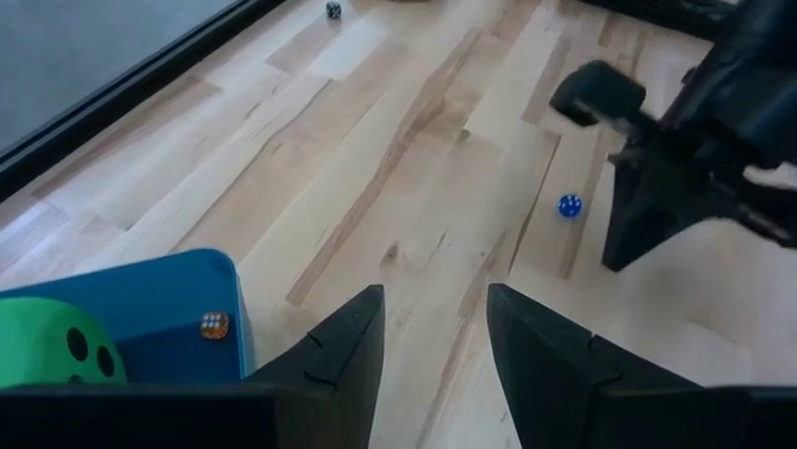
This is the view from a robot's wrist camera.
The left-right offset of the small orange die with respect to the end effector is 5.0 inches left.
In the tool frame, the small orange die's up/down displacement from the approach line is 3.5 inches down.
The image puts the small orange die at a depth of 9.8 inches.
